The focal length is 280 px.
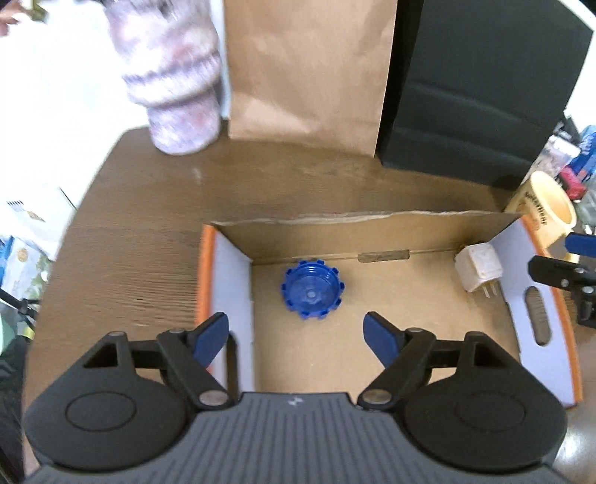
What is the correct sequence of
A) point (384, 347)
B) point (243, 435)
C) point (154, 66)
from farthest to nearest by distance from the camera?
point (154, 66), point (384, 347), point (243, 435)

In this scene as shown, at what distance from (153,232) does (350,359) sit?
0.247 m

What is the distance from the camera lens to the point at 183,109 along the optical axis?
299 millimetres

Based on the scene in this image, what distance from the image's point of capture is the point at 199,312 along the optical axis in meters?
0.172

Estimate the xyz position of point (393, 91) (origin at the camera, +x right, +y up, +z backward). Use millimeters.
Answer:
(116, 189, -282)

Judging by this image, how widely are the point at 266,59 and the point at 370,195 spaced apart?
21.5 centimetres

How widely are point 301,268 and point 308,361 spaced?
0.267ft

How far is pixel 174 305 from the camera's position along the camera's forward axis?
24.6 cm

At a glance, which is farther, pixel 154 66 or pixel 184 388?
pixel 154 66

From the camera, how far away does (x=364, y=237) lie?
25.4cm

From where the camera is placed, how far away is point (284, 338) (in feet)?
0.762

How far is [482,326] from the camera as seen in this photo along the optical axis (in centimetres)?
23.9

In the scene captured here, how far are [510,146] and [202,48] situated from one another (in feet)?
1.372

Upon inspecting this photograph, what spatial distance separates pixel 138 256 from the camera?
10.64 inches

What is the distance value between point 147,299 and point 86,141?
459 millimetres

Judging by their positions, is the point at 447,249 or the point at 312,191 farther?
the point at 312,191

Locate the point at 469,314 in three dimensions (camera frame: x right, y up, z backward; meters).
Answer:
(0.182, -0.070, -0.246)

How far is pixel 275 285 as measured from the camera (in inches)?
10.10

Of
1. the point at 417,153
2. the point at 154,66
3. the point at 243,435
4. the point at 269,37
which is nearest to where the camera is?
the point at 243,435

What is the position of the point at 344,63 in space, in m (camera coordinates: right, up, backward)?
(0.055, 0.215, -0.269)

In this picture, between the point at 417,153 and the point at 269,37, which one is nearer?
the point at 269,37

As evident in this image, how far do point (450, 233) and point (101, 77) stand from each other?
0.576 meters

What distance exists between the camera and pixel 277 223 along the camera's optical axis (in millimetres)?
218
